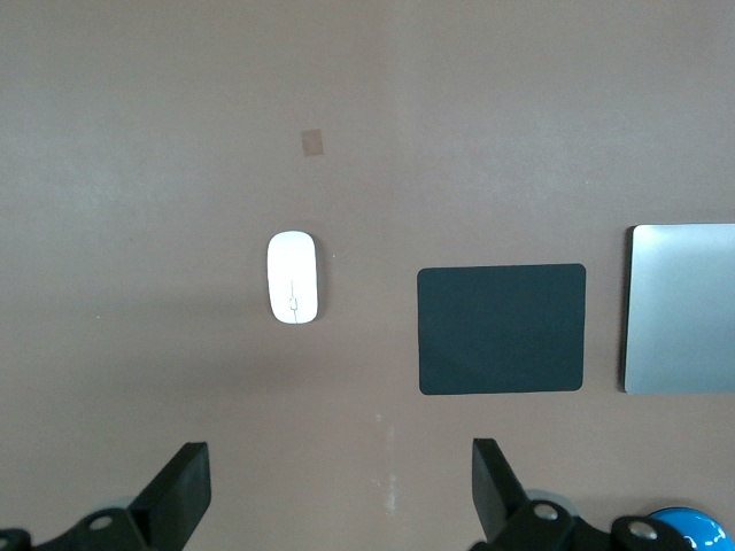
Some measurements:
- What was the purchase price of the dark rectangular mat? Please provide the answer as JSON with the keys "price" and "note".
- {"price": null, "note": "The purchase price cannot be determined from the photograph."}
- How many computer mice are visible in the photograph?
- One computer mouse
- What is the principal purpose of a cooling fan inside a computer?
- A cooling fan moves air through the computer to carry heat away from its components.
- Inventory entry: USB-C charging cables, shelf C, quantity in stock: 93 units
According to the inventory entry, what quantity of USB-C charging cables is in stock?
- 93 units
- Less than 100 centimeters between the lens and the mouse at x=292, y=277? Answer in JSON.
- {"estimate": true}
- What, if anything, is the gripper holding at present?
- Nothing
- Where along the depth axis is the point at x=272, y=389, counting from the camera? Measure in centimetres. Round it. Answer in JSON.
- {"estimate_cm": 57}
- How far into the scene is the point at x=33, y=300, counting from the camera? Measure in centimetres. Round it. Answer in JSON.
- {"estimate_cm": 56}
